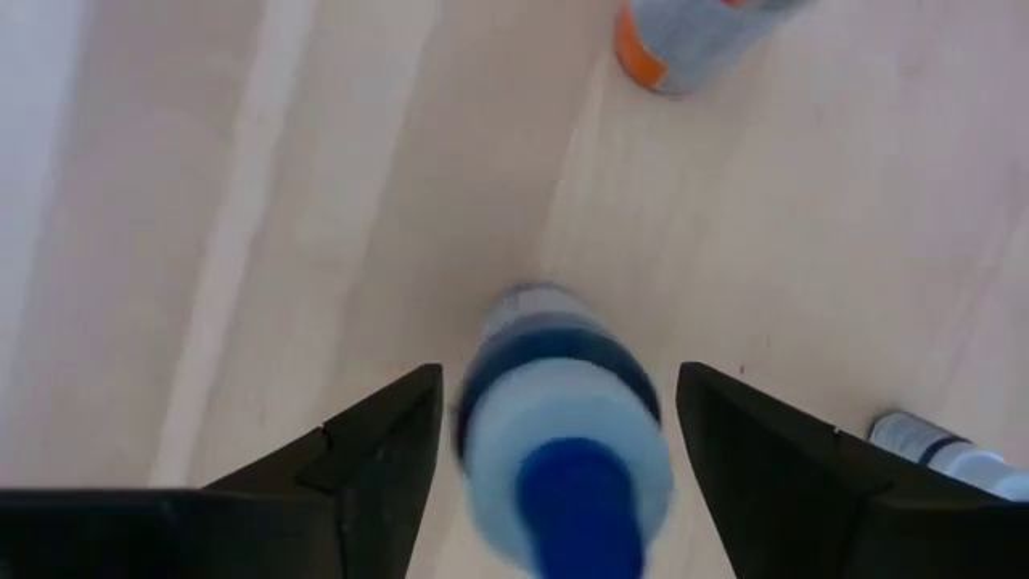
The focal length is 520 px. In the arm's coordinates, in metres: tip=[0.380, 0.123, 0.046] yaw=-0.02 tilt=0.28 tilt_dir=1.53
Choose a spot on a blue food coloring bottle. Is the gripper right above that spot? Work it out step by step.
Blue food coloring bottle: pixel (561, 435)
Going straight down, the gripper lands at: (567, 386)
Error right in the picture: about -0.005 m
Error up in the picture: about 0.007 m (measured in the arm's xy plane; from this camera angle, the point appears below the landing spot)
Picture right, in the arm's axes = (cos(yaw), sin(yaw)) = (cos(-0.02), sin(-0.02)) = (1.000, -0.020)
Picture up, in the arm's axes = (-sin(yaw), cos(yaw)) = (0.020, 1.000)
Move = error right * picture right + error up * picture up = -0.005 * (1.000, -0.020) + 0.007 * (0.020, 1.000) = (-0.005, 0.007) m
New position = tip + move = (0.380, 0.123) + (-0.005, 0.007) = (0.375, 0.130) m
Distance to move = sqrt((-0.005)^2 + 0.007^2) = 0.009 m
Lined up (within 0.02 m)? 0.009 < 0.02, so yes
